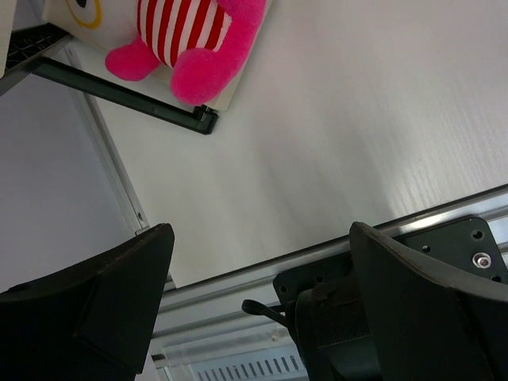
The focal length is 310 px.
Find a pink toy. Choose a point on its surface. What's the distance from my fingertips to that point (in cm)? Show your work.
Where the fingertips would meet: at (260, 230), depth ≈ 14.9 cm
Pink toy: at (200, 37), depth ≈ 22.4 cm
Forward = object depth − fingertip depth = 22.4 − 14.9 = 7.5 cm
Right of the fingertips ≈ -4.3 cm
Down from the fingertips ≈ -13.0 cm
Straight-line distance = √(forward² + right² + down²) = √(7.5² + (-4.3)² + (-13.0)²) = 15.6 cm
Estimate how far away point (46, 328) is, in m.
0.064
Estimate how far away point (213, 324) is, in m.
0.370
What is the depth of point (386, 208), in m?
0.283
